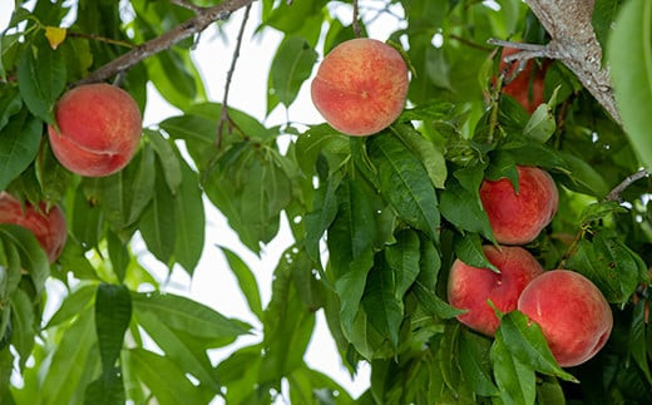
Let me know whether the small green leaf at <188, 316> exceeds 0.05 feet in width. Write 1 for yes and 0 for no.
=> 1
The green leaf at <351, 247> — how wide is it in reality?
=> 0.1 feet.
Tell me if the peach at <360, 87> would slide into a 0.4 feet opening without touching the sides. Write 1 for yes and 0 for no.
=> 1
Distance, the twig at <100, 39> to the green leaf at <351, 247>?
=> 1.1 feet.
What length does the green leaf at <351, 247> have?
=> 0.4 feet.
